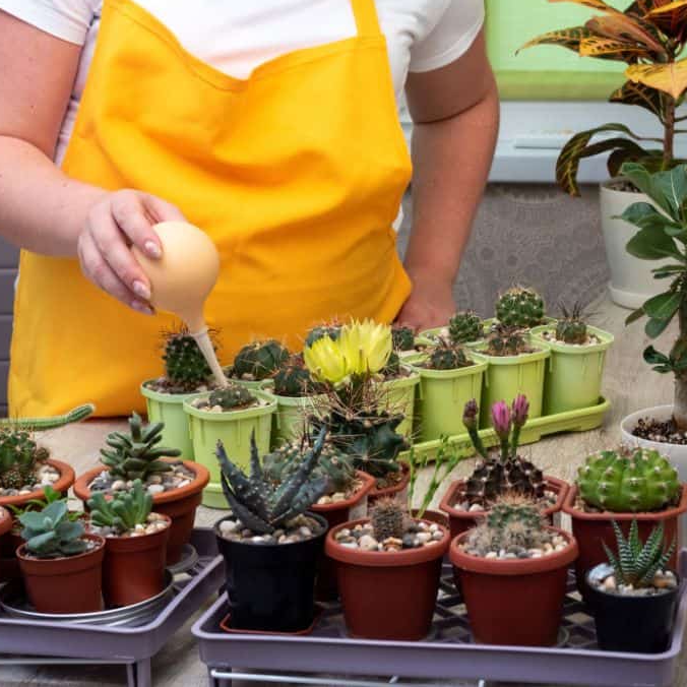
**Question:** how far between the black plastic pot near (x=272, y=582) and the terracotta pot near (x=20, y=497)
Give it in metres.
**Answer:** 0.21

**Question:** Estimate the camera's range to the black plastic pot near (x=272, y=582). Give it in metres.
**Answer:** 1.42

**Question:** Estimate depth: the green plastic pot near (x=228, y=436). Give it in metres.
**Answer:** 1.71

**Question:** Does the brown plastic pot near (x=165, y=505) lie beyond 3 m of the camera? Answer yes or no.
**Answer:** No.

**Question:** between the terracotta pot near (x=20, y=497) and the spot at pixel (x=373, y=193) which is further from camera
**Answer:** spot at pixel (x=373, y=193)

